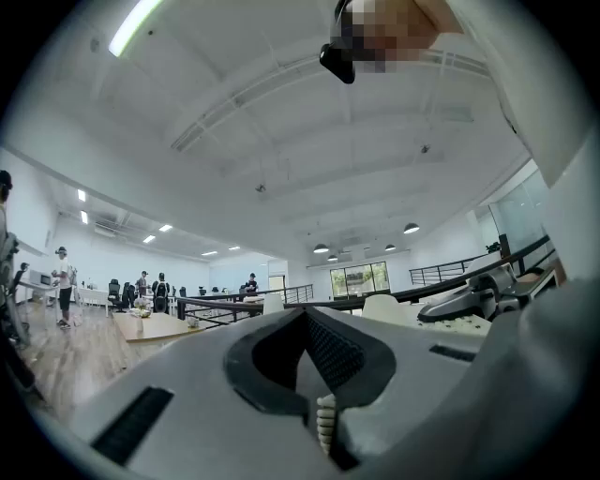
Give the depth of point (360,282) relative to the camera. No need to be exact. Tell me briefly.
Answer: In this image, the depth of point (360,282) is roughly 733 centimetres.
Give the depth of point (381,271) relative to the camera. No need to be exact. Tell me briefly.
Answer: In this image, the depth of point (381,271) is roughly 728 centimetres.
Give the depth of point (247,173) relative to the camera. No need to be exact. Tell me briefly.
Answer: In this image, the depth of point (247,173) is roughly 310 centimetres.
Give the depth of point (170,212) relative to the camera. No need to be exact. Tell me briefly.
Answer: In this image, the depth of point (170,212) is roughly 188 centimetres.
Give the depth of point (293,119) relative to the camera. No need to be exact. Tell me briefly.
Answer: In this image, the depth of point (293,119) is roughly 201 centimetres.
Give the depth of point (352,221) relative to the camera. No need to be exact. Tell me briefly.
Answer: In this image, the depth of point (352,221) is roughly 583 centimetres.
